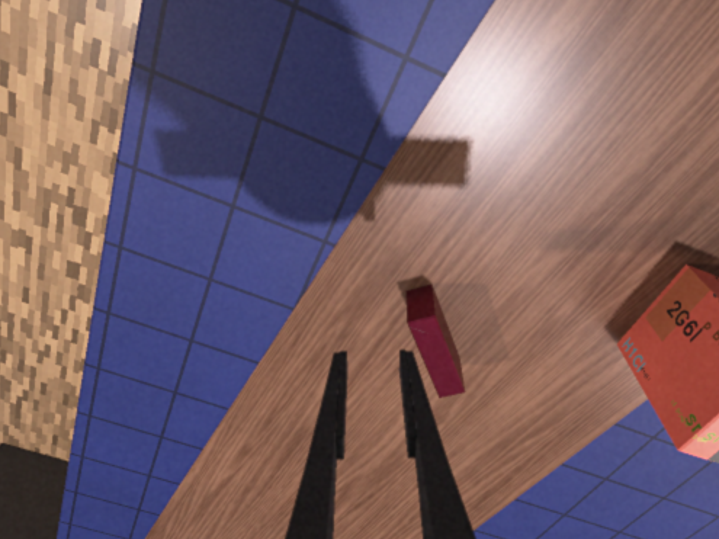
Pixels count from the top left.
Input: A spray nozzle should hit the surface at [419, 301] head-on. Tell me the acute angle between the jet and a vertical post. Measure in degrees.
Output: 90°
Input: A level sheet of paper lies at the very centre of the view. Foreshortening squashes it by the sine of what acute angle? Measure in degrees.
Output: 56°
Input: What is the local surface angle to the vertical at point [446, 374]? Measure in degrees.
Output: 89°
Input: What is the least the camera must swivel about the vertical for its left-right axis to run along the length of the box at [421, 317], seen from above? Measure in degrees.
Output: 69°
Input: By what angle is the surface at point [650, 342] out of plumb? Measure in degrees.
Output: 0°
